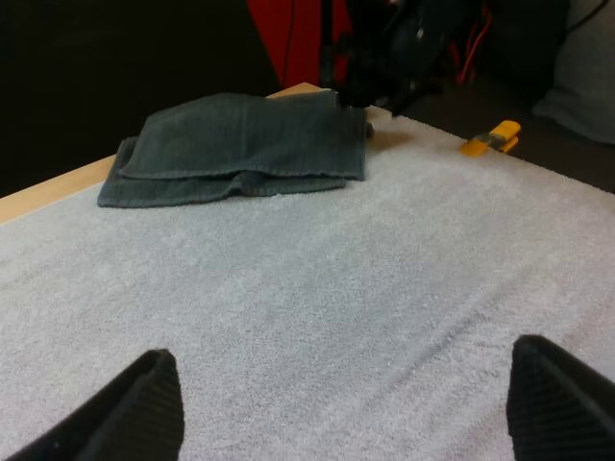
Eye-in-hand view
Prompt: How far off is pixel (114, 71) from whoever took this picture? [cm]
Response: Pixel (114, 71) has a depth from the camera of 119.9 cm.

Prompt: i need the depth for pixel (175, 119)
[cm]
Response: Seen from the camera, pixel (175, 119) lies at a depth of 73.5 cm.

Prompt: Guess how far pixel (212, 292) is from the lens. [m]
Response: Pixel (212, 292) sits 0.535 m from the camera.

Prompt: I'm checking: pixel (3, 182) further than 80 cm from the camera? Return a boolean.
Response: true

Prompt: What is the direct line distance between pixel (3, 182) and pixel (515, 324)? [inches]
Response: Taking depth into account, pixel (3, 182) and pixel (515, 324) are 39.8 in apart.

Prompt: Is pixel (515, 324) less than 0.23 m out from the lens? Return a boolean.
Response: false

